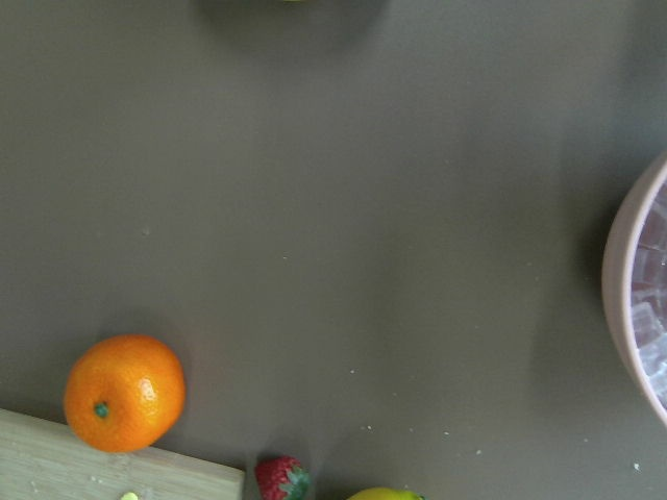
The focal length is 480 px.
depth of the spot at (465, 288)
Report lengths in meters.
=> about 0.315 meters
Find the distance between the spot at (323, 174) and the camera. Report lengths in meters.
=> about 0.322 meters
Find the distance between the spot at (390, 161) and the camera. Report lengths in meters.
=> about 0.316 meters
